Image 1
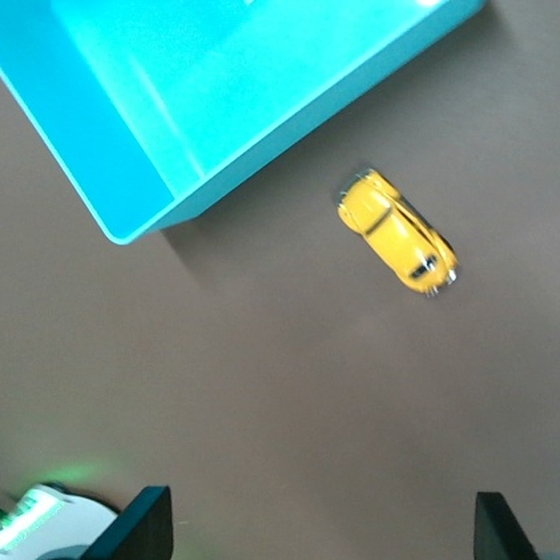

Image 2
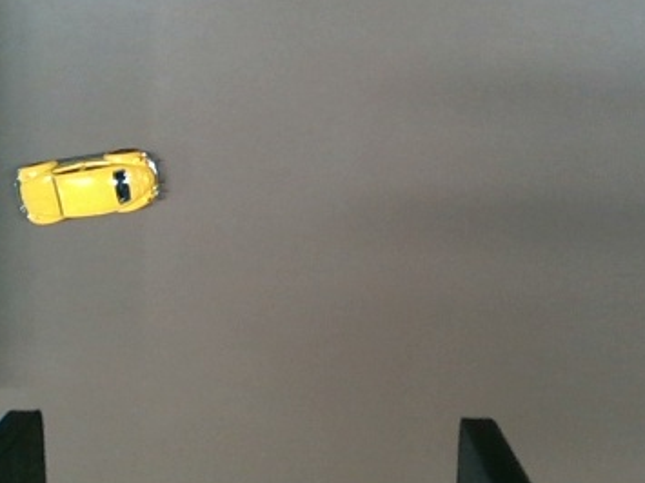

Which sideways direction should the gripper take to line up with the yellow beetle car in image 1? Right
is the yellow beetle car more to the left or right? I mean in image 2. Left
